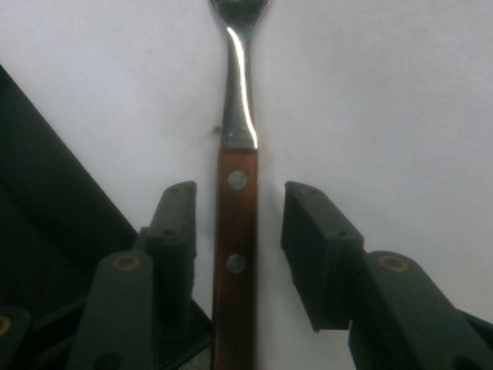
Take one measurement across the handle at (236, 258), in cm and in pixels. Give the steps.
Actual size ≈ 1.1 cm
Edge pixels: (215, 258), (254, 259)
Size in pixels = √((254 - 215)² + (259 - 258)²) = 39 px
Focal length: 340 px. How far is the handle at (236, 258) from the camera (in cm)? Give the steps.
Depth = focal length · actual size / size in pixels = 340 · 1.1 / 39 = 9.6 cm
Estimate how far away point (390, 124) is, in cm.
11.5
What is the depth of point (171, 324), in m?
0.074
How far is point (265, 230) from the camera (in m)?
0.119
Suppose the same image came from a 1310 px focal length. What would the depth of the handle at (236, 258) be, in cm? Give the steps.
Depth = focal length · actual size / size in pixels = 1310 · 1.1 / 39 = 36.9 cm
